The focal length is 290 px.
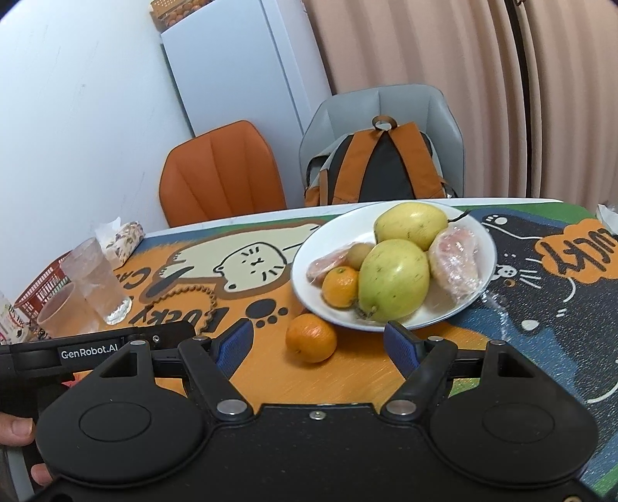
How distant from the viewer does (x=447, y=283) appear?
21.1 centimetres

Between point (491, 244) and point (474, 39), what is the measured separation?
4.332 ft

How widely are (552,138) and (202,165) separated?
1.644 m

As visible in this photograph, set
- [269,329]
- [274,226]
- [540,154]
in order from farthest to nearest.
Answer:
[540,154] → [274,226] → [269,329]

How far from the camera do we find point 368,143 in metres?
0.684

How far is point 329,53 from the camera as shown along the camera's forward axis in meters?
1.154

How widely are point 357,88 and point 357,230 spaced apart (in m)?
1.205

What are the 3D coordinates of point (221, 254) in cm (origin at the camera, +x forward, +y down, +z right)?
(44.5, 0.0, -15.3)

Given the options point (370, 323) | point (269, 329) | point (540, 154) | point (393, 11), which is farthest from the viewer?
point (540, 154)

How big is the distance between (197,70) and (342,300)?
1.138 metres

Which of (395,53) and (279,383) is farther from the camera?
(395,53)

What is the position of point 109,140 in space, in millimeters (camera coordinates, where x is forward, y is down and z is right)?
(744, -393, -714)

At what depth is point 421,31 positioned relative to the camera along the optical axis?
3.155 ft

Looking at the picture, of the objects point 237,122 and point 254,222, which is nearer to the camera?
point 254,222

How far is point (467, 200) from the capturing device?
39.0 cm

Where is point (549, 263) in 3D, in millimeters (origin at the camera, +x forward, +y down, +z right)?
(242, 10, 255)

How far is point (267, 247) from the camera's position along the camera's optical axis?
425mm

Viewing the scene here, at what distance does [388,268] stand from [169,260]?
0.428 meters

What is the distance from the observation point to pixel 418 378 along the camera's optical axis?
69mm

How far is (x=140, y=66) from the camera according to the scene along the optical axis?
0.803 metres

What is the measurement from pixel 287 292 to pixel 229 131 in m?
0.894

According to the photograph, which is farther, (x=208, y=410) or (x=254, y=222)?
(x=254, y=222)

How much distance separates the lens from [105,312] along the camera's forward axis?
0.345m
